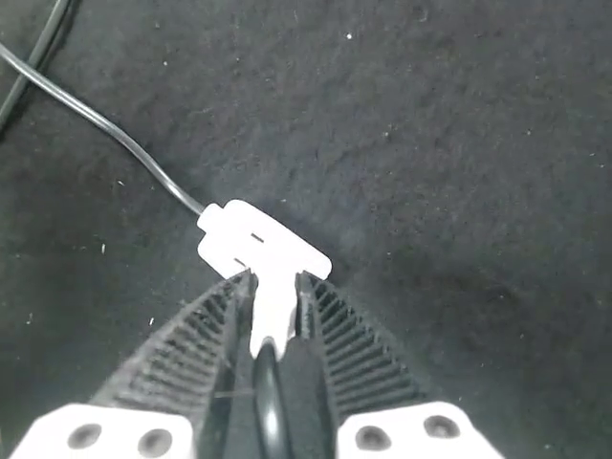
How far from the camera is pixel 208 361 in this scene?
3.56 inches

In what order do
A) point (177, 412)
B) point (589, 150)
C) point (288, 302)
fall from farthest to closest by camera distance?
point (589, 150) → point (288, 302) → point (177, 412)

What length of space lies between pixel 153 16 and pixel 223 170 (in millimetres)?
75

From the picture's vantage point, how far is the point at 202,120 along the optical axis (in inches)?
7.45

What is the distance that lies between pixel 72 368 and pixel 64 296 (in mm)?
32

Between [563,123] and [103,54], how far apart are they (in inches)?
7.78

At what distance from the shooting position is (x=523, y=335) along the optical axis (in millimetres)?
176

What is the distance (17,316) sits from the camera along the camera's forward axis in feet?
0.64

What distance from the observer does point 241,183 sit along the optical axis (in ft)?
0.61

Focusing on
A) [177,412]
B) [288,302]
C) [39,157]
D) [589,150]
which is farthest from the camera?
[39,157]

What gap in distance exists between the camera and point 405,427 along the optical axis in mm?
75

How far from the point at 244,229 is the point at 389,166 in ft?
0.22

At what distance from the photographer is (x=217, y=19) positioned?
0.19 metres

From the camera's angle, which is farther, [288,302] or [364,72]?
[364,72]

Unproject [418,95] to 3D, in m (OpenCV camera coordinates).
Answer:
(0.049, -0.053, 0.181)

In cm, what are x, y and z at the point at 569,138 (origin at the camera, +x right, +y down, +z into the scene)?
(10.9, -3.4, 17.6)

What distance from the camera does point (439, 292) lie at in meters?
0.18

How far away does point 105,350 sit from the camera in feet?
0.63

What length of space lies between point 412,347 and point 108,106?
0.548 feet

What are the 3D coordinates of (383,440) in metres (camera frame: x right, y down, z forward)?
(0.014, 0.037, 0.074)

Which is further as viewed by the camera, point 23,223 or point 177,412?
point 23,223

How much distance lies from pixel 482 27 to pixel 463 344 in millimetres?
131
